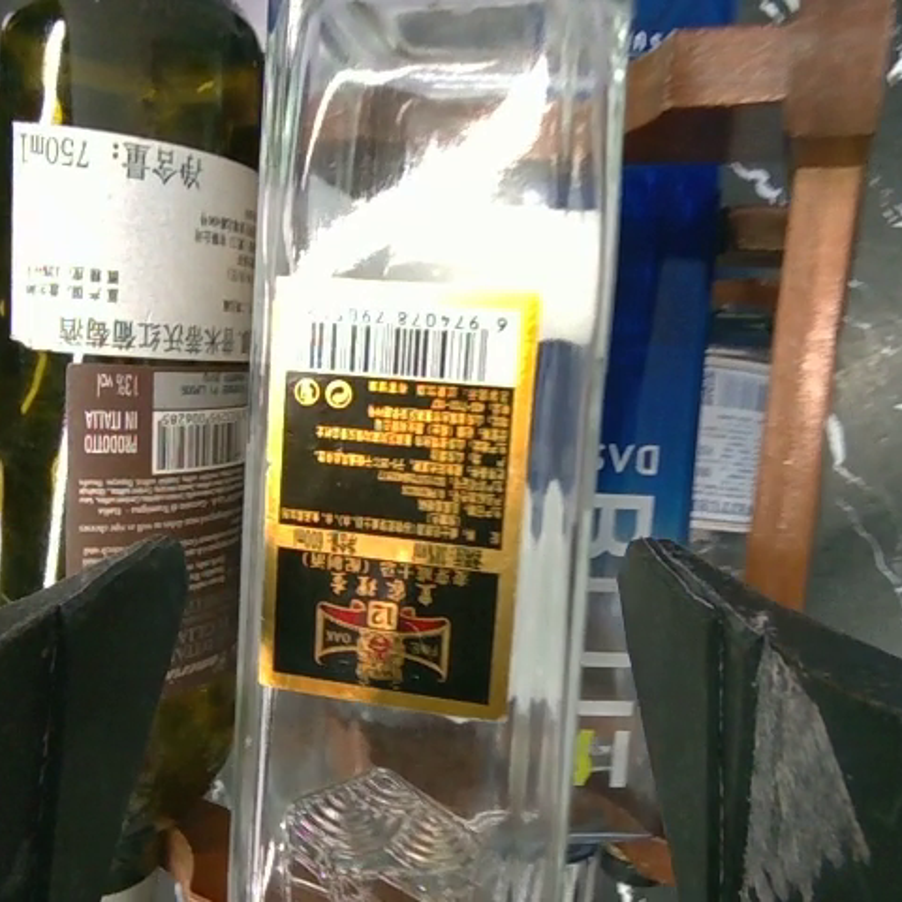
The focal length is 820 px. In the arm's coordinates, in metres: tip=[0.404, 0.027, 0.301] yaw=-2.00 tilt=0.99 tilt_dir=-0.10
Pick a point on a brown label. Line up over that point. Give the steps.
Brown label: at (155, 414)
Where the gripper would land: (403, 555)
Offset right in the image ≈ -0.063 m
Offset up in the image ≈ 0.029 m
Image right, in the arm's axes = (cos(yaw), sin(yaw)) = (cos(-2.00), sin(-2.00)) = (-0.416, -0.909)
Image up, in the arm's axes = (-sin(yaw), cos(yaw)) = (0.909, -0.416)
Move = offset right × image right + offset up × image up = -0.063 × (-0.416, -0.909) + 0.029 × (0.909, -0.416) = (0.053, 0.045) m
New position = tip + move = (0.404, 0.027) + (0.053, 0.045) = (0.457, 0.072) m
Distance to move = √(0.053² + 0.045²) = 0.070 m
Lined up to begin with (within 0.02 m)? 0.070 ≥ 0.02, so no
